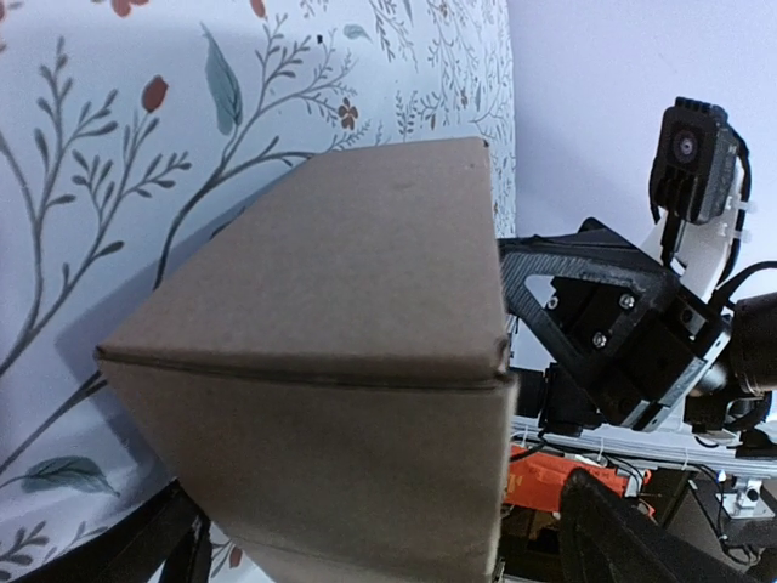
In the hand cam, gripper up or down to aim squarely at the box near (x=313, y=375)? Up, as the camera sees it.
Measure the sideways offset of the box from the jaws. Close to 9 millimeters to the left.
